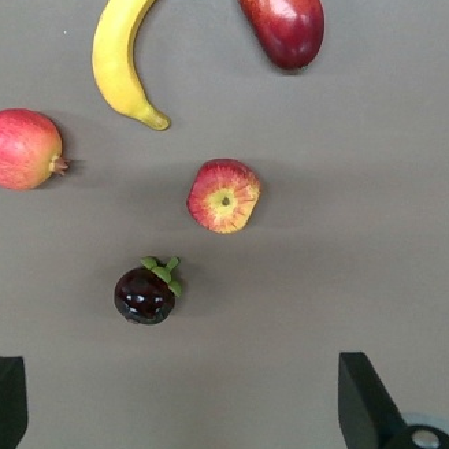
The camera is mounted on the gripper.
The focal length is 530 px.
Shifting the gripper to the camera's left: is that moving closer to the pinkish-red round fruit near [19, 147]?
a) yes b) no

a) yes

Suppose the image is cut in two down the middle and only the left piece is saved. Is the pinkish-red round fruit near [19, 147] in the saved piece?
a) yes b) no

a) yes

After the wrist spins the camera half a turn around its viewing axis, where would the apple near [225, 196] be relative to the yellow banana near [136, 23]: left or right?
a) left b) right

a) left

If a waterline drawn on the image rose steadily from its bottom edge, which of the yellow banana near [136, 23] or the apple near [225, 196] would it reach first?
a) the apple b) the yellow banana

a) the apple

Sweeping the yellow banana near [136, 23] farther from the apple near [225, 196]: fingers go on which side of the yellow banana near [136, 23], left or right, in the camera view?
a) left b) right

b) right

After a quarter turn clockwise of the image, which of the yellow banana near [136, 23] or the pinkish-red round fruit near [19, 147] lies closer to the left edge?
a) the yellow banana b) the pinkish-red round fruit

b) the pinkish-red round fruit

